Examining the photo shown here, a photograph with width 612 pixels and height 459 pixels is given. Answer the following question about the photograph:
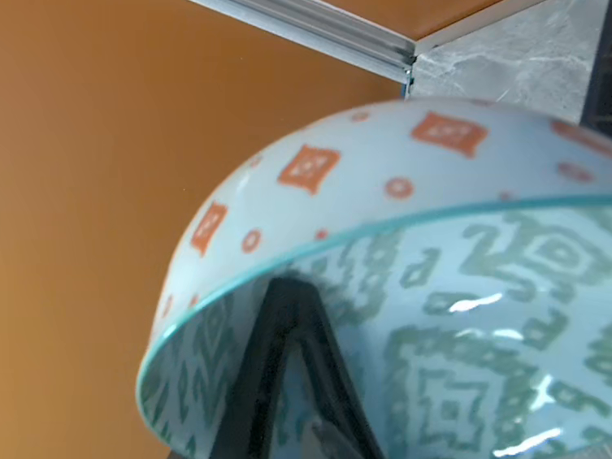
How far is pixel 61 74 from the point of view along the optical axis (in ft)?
1.885

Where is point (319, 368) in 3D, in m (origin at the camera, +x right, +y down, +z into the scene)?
(0.001, 0.035, 0.168)

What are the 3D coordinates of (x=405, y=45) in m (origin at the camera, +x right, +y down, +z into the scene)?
(0.127, -0.237, 0.798)

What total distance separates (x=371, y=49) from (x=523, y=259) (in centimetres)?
66.2

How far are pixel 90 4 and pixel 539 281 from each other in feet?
1.933

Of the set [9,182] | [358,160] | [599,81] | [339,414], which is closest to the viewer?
[358,160]

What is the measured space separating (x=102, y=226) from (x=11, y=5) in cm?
26.6

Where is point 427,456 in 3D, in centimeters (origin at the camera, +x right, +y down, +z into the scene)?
(3.1, 6.0, 19.0)

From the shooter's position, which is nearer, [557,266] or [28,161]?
[557,266]

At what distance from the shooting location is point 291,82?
0.740m

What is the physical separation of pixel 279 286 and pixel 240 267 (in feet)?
0.250

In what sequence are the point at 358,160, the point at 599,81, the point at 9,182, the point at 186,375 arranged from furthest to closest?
the point at 9,182 > the point at 599,81 > the point at 186,375 > the point at 358,160

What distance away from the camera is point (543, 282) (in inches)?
6.51

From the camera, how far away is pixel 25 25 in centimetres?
55.2

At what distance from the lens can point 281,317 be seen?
168mm

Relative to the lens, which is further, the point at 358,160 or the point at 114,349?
the point at 114,349

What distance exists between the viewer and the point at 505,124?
4.02 inches

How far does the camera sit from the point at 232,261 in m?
0.096

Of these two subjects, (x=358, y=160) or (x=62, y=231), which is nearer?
(x=358, y=160)

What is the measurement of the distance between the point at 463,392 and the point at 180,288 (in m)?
0.108

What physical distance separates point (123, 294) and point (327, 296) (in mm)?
482

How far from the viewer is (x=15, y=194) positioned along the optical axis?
546mm

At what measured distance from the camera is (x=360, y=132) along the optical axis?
10.3 centimetres
